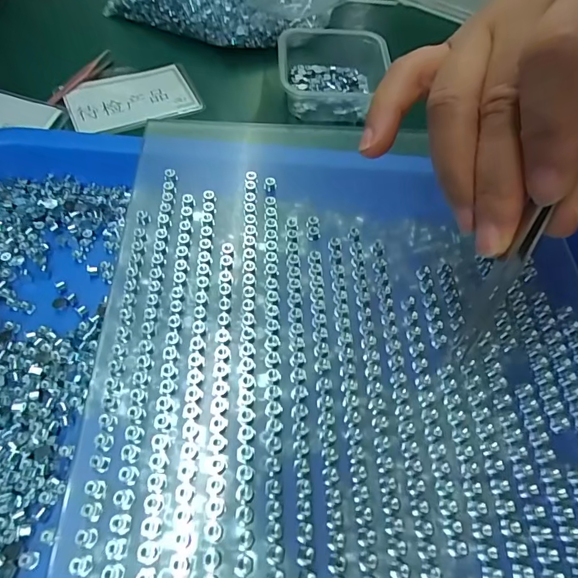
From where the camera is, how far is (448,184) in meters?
0.154

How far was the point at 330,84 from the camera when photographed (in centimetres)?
33.5

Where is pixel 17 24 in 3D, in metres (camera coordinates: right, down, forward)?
(-0.247, -0.240, 0.395)

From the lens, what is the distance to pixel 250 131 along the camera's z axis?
0.254 meters

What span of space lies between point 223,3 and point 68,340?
288 millimetres

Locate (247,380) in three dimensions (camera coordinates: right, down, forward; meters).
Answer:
(-0.017, 0.037, 0.175)

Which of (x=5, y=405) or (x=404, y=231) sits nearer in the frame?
(x=5, y=405)

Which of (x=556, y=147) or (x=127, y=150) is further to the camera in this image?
(x=127, y=150)

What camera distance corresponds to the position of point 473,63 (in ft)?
0.469

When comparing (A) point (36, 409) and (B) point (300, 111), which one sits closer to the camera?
(A) point (36, 409)

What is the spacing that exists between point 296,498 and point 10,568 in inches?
4.49

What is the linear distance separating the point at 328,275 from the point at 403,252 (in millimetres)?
69

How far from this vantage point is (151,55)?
1.226ft

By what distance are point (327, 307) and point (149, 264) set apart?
0.099 meters

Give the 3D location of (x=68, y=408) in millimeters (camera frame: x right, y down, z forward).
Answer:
(-101, 54, 198)

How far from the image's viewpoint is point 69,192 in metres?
0.254

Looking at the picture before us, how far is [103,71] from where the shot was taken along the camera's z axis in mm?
327

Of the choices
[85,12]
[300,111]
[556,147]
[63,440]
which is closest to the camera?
[556,147]

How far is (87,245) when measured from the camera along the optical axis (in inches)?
9.70

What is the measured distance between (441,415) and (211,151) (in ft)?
0.597

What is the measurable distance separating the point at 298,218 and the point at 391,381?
116 mm

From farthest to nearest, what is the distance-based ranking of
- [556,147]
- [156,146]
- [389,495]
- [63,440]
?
[156,146] → [63,440] → [389,495] → [556,147]

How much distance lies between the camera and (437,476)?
162 millimetres
